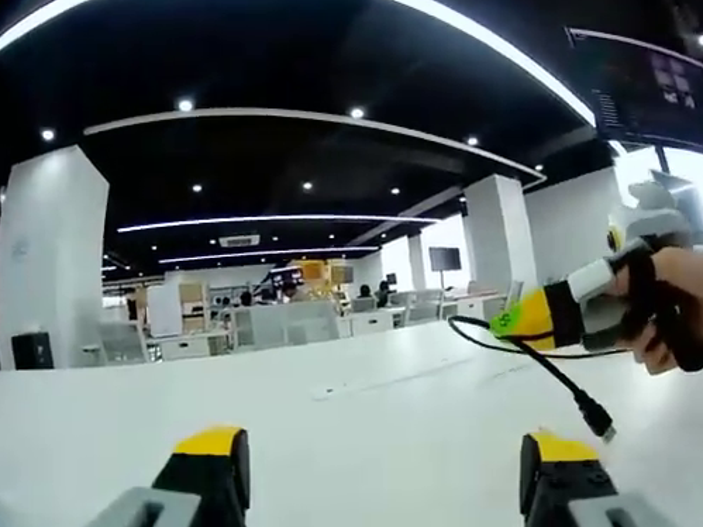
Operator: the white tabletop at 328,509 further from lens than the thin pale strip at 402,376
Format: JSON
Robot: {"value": false}
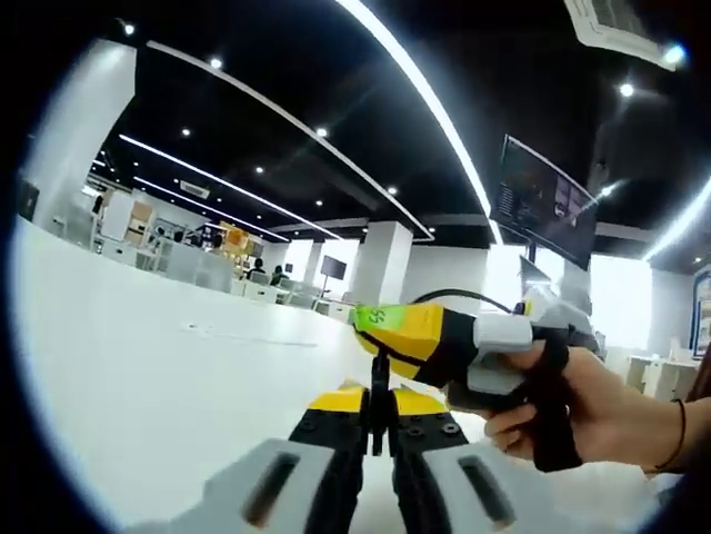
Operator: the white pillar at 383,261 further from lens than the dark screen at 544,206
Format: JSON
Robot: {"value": true}
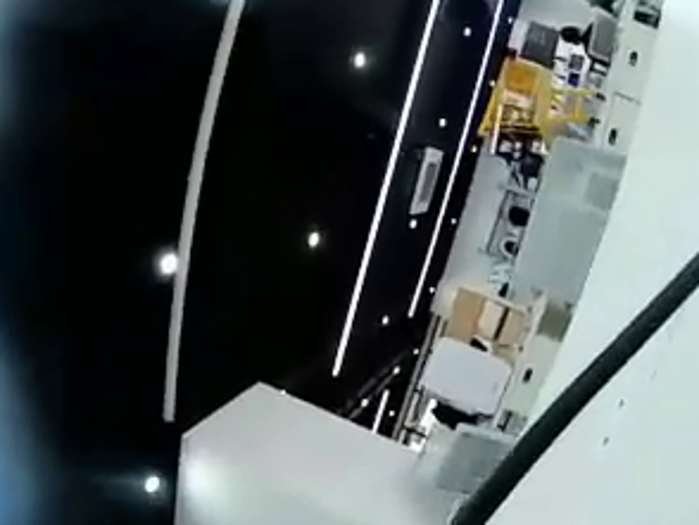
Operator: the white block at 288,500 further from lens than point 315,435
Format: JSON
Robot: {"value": false}
